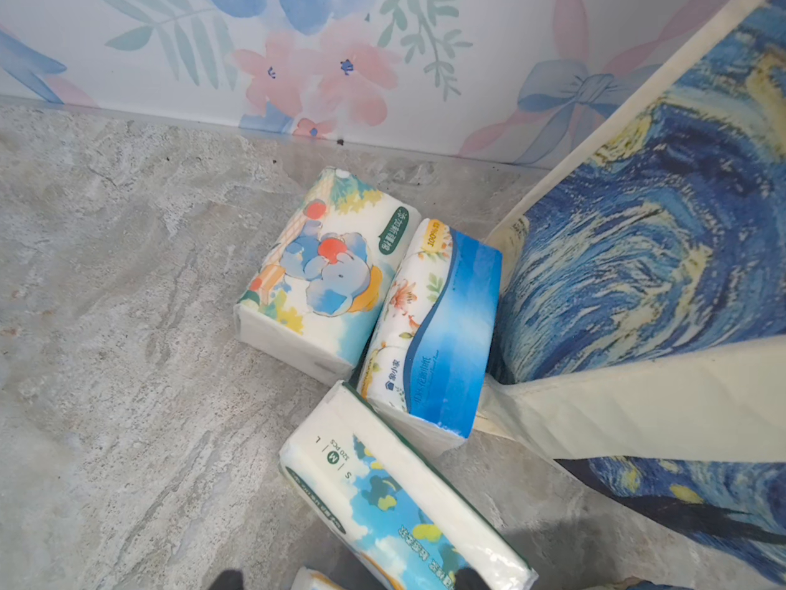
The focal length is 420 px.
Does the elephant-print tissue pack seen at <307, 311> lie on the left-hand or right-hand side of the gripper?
left
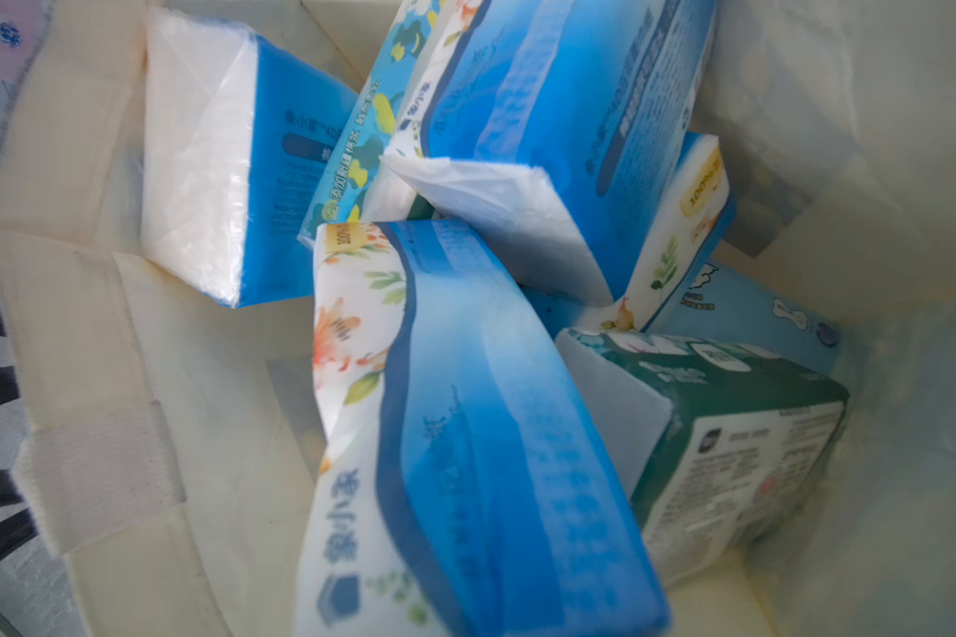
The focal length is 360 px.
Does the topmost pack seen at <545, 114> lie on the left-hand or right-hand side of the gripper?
right
